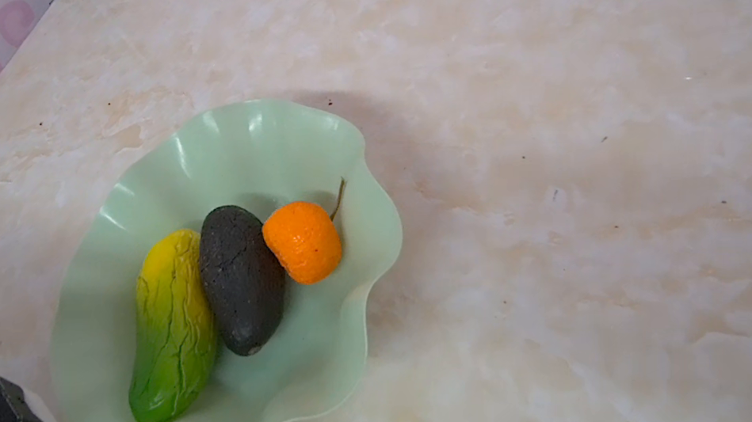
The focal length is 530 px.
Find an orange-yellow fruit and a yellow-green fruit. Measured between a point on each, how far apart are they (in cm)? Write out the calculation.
Orange-yellow fruit: pixel (302, 235), depth: about 32.1 cm
Yellow-green fruit: pixel (175, 321), depth: about 31.6 cm
Offset in the image plane: about 8.8 cm
Depth offset = 32.1 - 31.6 = 0.5 cm
Distance = sqrt(offset in the image plane^2 + depth offset^2) = sqrt(8.8^2 + 0.5^2) = 8.8 cm
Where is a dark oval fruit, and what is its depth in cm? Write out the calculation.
Pixel: (243, 281)
Opposite edges: (218, 207), (265, 342)
Size in the image = sqrt((265 - 218)^2 + (342 - 207)^2) = 143 px
Real size: about 8.7 cm
Distance = focal length * real size / size in the image = 530 * 8.7 / 143 = 32.2 cm
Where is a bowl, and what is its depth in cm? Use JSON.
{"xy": [270, 153], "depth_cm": 37.7}
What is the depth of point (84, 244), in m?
0.368
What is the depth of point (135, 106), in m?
0.522
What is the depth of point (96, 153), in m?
0.507
